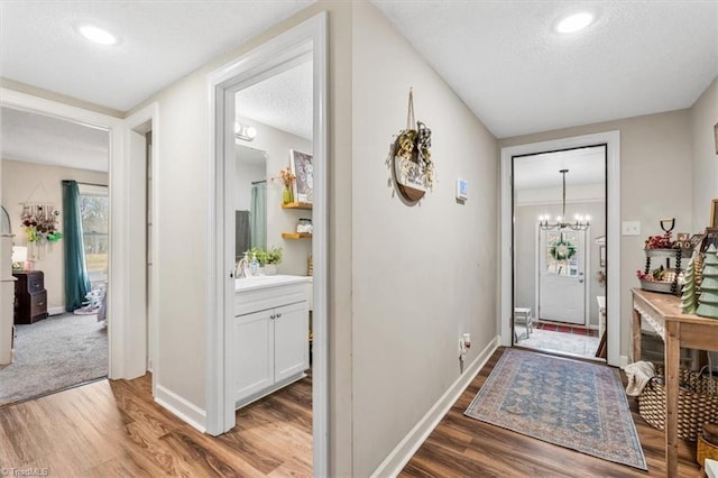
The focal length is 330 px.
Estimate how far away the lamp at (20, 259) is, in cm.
497.3
